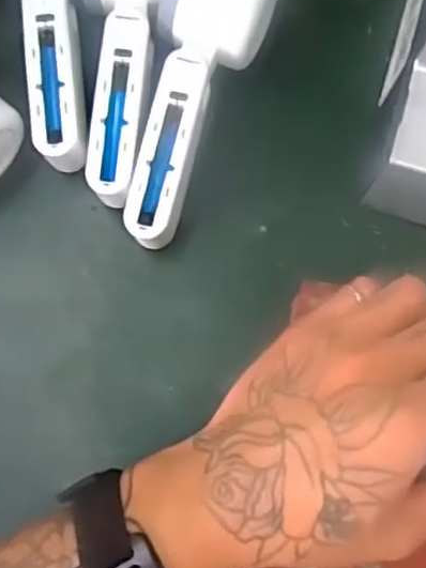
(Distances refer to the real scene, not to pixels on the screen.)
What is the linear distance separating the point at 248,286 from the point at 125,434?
0.332 feet

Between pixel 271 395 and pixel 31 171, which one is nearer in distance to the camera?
pixel 271 395

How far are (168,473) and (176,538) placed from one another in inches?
1.10

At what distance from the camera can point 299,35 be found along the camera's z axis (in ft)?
1.341

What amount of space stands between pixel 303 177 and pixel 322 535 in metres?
0.191

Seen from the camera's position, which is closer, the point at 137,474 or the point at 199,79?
the point at 137,474

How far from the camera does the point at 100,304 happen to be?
1.298 ft

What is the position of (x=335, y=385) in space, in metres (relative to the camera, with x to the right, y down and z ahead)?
(0.050, 0.040, 0.295)

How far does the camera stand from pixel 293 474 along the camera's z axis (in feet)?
0.952

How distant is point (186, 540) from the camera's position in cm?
29.5

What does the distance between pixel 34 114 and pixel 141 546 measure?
0.698 ft

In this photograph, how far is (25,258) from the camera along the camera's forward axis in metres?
0.397

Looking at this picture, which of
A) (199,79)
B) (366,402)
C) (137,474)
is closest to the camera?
(366,402)

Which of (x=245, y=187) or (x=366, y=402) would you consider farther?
(x=245, y=187)

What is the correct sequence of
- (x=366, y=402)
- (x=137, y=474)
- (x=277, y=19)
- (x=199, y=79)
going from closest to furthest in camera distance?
1. (x=366, y=402)
2. (x=137, y=474)
3. (x=199, y=79)
4. (x=277, y=19)

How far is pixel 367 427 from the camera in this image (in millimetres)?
282

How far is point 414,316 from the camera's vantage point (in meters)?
0.308

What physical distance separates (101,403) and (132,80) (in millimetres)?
171

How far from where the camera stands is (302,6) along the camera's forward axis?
1.349 ft

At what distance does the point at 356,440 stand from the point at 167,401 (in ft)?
0.441

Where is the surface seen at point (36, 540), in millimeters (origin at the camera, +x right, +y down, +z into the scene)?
(-72, 104, 311)

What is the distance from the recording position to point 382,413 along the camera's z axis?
11.06 inches

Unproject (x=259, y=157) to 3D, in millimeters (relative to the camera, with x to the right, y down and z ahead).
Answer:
(26, -72, 397)
